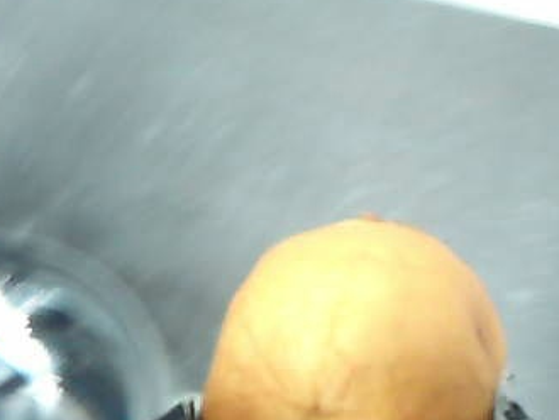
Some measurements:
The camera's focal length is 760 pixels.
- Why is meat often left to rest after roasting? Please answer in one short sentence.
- Resting helps the meat retain its juices when it is carved.
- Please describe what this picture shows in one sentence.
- A rounded, orange-brown object resembling a potato is seen up close over a blurry grey surface, with a shiny, round, metallic-looking object at the lower left.
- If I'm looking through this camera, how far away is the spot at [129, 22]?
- Approx. 72.3 cm
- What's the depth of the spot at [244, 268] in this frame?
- Approx. 58.5 cm
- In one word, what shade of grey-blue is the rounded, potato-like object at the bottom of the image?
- Orange
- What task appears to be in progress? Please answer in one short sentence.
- The gripper appears to be picking up or moving a rounded, potato-like item.
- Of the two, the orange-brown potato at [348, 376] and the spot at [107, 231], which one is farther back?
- The spot at [107, 231]
